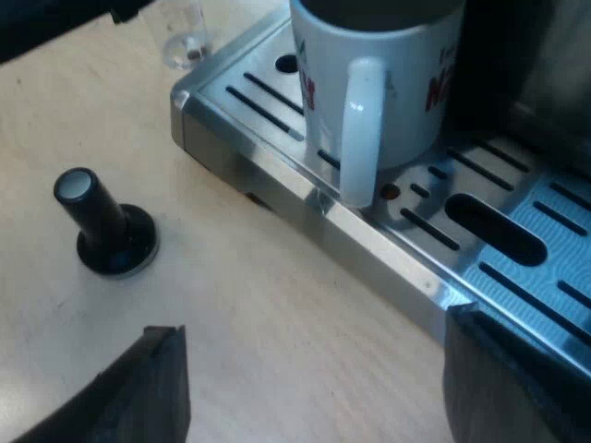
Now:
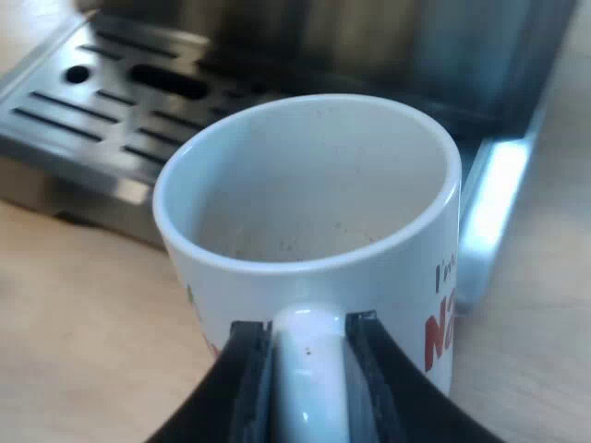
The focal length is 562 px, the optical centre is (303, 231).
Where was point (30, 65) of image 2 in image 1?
[250, 41]
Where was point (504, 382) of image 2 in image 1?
out of view
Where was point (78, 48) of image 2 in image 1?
hidden
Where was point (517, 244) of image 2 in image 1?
out of view
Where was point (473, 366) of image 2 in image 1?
out of view
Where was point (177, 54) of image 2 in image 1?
hidden
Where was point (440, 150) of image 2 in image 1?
out of view
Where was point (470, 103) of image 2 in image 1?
out of view
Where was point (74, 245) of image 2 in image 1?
[248, 224]
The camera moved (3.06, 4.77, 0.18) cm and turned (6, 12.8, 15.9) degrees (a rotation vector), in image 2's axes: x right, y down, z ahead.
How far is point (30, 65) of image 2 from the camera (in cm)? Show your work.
Match in image 1: (250, 41)
Lens distortion: small
With the camera's turn undone = (250, 41) rotated by (-6, -12.8, -15.9) degrees = (79, 135)
Parallax in y = 135 − 65 = 70 px
Pixels from centre = 135 − 231 = -96 px
Depth = (focal length × move down − pixels from centre × move ahead) ÷ parallax = (562 × 4.77 − (-96) × 0.18) ÷ 70 = (2680.74 − (-17.28)) ÷ 70 = 2698.02 ÷ 70 = 38.5 cm
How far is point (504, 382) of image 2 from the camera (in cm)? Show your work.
Match in image 1: out of view, so can't triangulate
Estimated depth ≈ 30.1 cm
